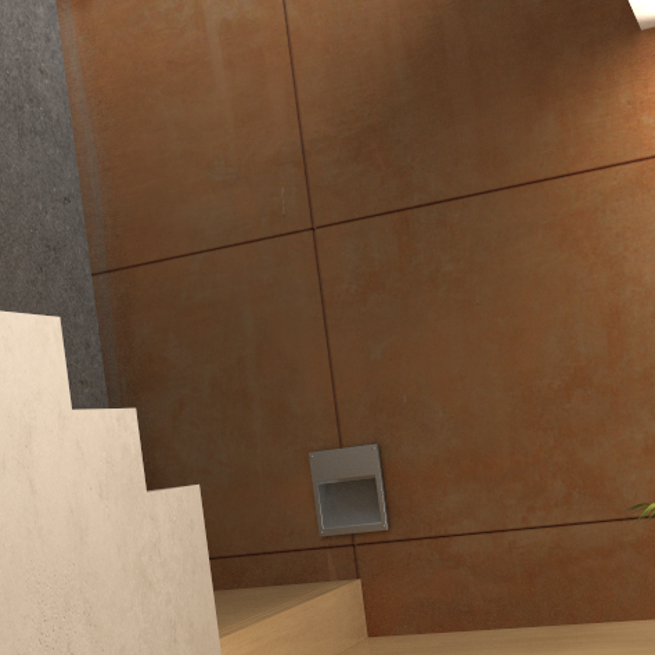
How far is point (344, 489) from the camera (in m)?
3.72
